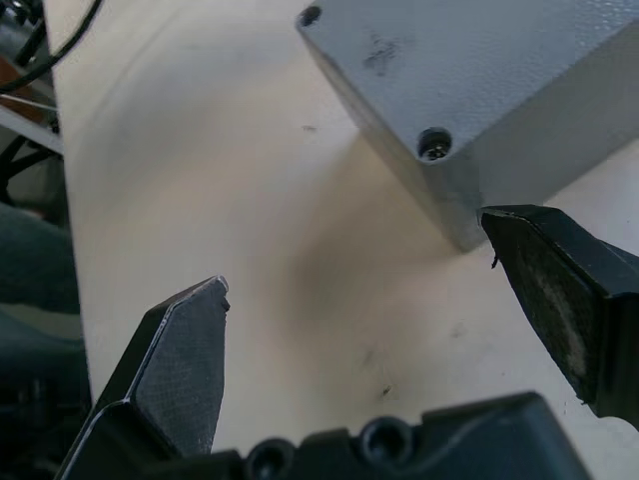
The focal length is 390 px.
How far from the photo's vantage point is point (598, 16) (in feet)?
0.27

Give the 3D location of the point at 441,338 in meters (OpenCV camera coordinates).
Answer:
(0.040, 0.034, 0.128)

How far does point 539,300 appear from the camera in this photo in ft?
0.26

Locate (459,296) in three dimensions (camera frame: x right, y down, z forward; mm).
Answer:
(47, 20, 130)

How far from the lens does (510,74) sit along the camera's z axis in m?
0.09

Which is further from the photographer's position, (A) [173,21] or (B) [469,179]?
(A) [173,21]

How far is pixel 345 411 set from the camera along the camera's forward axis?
13.3 centimetres

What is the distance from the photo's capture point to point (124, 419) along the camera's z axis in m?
0.06

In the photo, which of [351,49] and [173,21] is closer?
[351,49]

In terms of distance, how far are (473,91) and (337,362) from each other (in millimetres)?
98

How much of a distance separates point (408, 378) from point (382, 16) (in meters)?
0.11

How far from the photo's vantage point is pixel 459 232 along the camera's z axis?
116 millimetres

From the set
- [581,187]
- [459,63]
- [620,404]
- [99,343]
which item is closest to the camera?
[620,404]

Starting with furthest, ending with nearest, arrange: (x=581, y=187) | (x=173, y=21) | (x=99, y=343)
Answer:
1. (x=173, y=21)
2. (x=99, y=343)
3. (x=581, y=187)

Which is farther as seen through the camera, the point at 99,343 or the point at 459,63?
the point at 99,343

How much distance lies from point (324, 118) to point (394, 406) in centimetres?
13.2

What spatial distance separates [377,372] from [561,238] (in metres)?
0.08

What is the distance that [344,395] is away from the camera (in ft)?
0.44

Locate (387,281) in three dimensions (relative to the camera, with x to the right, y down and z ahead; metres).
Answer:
(0.025, 0.016, 0.143)

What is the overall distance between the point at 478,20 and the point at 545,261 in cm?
6.5

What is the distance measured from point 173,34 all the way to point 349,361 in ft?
0.88

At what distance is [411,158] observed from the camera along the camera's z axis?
9.5 cm

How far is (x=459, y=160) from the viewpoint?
0.09m
